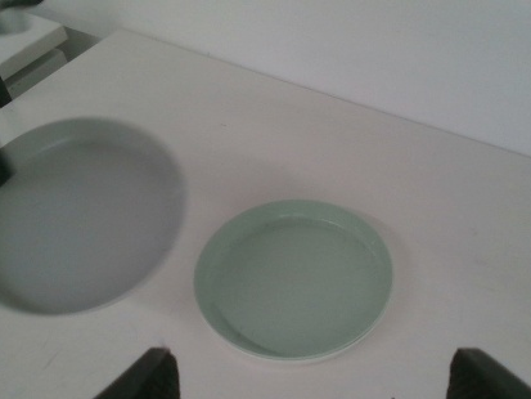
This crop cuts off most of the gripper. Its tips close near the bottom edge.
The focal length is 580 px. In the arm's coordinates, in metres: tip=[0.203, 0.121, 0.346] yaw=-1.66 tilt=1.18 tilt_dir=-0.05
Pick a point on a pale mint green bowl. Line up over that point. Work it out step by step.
Pale mint green bowl: pixel (292, 274)
Spot straight below the gripper: below the image
Offset right in the image ≈ -0.028 m
Offset up in the image ≈ 0.316 m
Image right, in the arm's axes = (cos(yaw), sin(yaw)) = (cos(-1.66), sin(-1.66)) = (-0.089, -0.996)
Image up, in the arm's axes = (-sin(yaw), cos(yaw)) = (0.996, -0.089)
Move = offset right × image right + offset up × image up = -0.028 × (-0.089, -0.996) + 0.316 × (0.996, -0.089) = (0.317, 0.000) m
Goal = tip + move = (0.203, 0.121) + (0.317, 0.000) = (0.520, 0.121) m
Length of the move = √(0.317² + 0.000²) = 0.317 m
Lined up before moving (within 0.02 m)? 0.317 ≥ 0.02, so no
